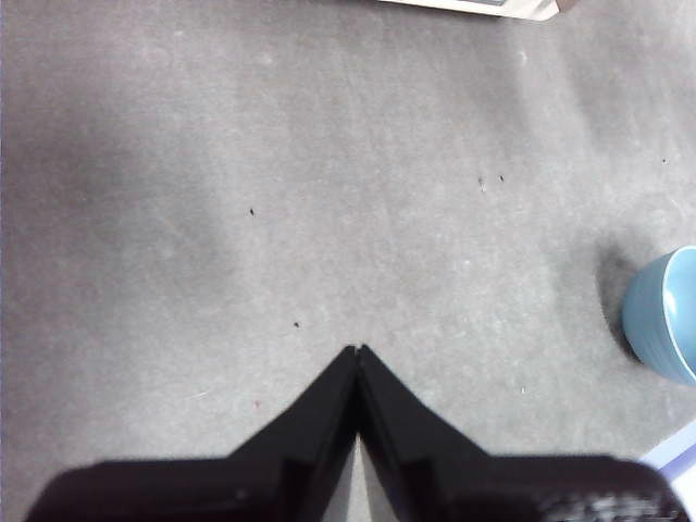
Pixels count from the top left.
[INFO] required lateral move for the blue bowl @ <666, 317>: Right
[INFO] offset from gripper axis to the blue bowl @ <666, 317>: Right by 23.3 centimeters, then down by 10.0 centimeters
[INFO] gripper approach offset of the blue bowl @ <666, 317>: 23.2 centimeters
